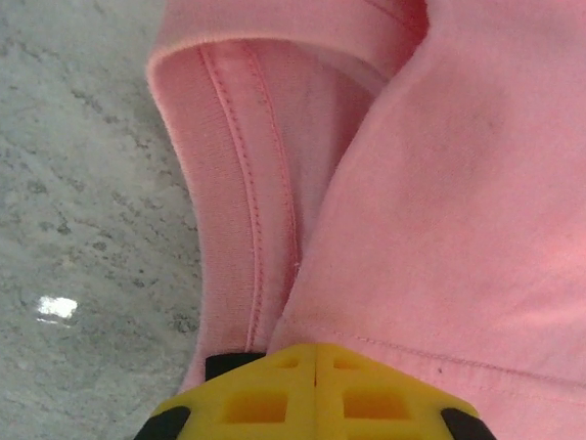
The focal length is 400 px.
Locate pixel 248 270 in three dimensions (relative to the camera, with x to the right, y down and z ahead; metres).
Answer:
(-0.011, 0.012, 0.096)

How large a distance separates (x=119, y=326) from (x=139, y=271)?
0.049ft

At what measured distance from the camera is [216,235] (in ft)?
0.31

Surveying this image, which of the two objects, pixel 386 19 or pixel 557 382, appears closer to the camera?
pixel 386 19

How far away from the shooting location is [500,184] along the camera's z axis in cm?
9.3

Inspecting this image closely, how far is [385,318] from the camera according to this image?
0.331ft

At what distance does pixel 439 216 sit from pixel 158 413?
71mm

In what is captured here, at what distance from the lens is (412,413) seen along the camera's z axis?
0.06 meters

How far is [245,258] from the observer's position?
96mm

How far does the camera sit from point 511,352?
11.2 centimetres

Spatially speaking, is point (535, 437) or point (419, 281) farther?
point (535, 437)

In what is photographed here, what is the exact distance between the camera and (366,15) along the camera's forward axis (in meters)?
0.08

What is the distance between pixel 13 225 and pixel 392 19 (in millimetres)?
92

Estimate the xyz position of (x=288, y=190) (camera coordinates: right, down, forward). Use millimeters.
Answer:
(-1, -7, 94)

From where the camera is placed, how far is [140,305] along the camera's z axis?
0.320 feet

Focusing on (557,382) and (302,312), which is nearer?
(302,312)

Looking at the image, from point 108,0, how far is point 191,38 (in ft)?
0.07

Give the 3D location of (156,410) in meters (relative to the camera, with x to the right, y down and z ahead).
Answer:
(-0.022, 0.030, 0.064)

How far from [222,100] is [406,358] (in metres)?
0.08

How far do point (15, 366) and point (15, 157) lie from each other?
0.05 meters

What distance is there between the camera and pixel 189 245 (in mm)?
96
